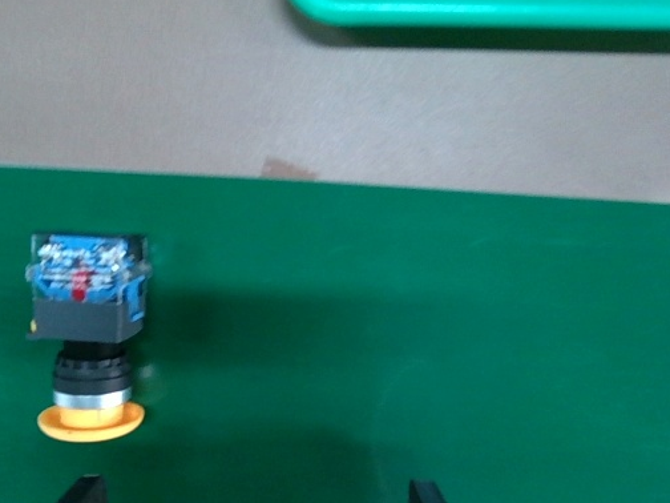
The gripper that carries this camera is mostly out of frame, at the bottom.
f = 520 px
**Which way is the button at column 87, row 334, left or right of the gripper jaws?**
Left

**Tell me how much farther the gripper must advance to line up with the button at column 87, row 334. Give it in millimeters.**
34 mm

